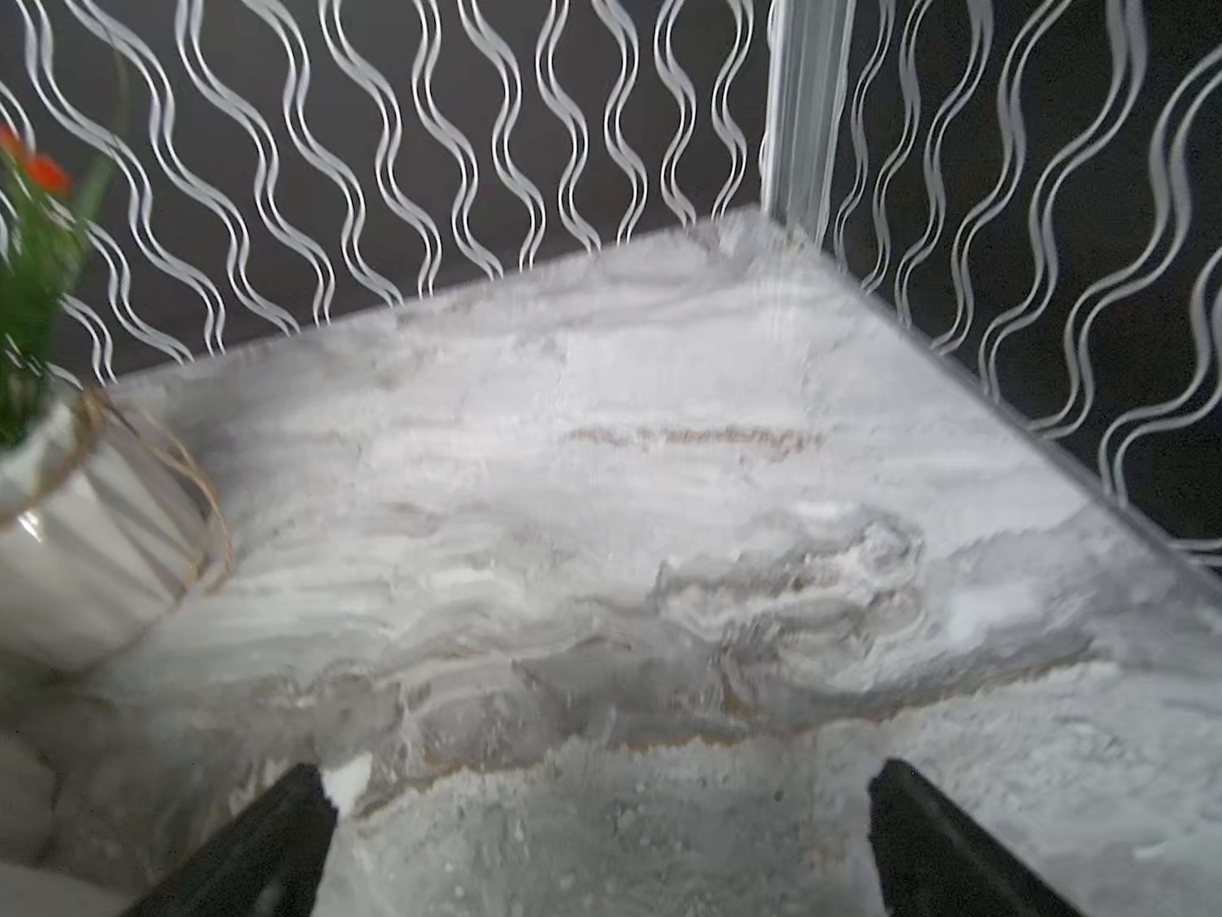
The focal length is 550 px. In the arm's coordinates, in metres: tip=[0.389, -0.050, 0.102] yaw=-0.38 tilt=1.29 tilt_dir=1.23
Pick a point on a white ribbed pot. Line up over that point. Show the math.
White ribbed pot: at (61, 542)
Going straight down, the gripper lands at: (647, 912)
Offset right in the image ≈ -0.203 m
Offset up in the image ≈ 0.096 m
Image right, in the arm's axes = (cos(yaw), sin(yaw)) = (cos(-0.38), sin(-0.38)) = (0.929, -0.371)
Image up, in the arm's axes = (-sin(yaw), cos(yaw)) = (0.371, 0.929)
Move = offset right × image right + offset up × image up = -0.203 × (0.929, -0.371) + 0.096 × (0.371, 0.929) = (-0.153, 0.164) m
New position = tip + move = (0.389, -0.050) + (-0.153, 0.164) = (0.236, 0.114) m
Distance to move = √((-0.153)² + 0.164²) = 0.224 m
Lined up already (within 0.02 m)? 0.224 ≥ 0.02, so no
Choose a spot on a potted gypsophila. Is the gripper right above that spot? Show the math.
Potted gypsophila: at (12, 501)
Going straight down, the gripper lands at: (647, 912)
Offset right in the image ≈ -0.206 m
Offset up in the image ≈ 0.097 m
Image right, in the arm's axes = (cos(yaw), sin(yaw)) = (cos(-0.38), sin(-0.38)) = (0.929, -0.371)
Image up, in the arm's axes = (-sin(yaw), cos(yaw)) = (0.371, 0.929)
Move = offset right × image right + offset up × image up = -0.206 × (0.929, -0.371) + 0.097 × (0.371, 0.929) = (-0.155, 0.167) m
New position = tip + move = (0.389, -0.050) + (-0.155, 0.167) = (0.234, 0.117) m
Distance to move = √((-0.155)² + 0.167²) = 0.228 m
Lined up (within 0.02 m)? 0.228 ≥ 0.02, so no
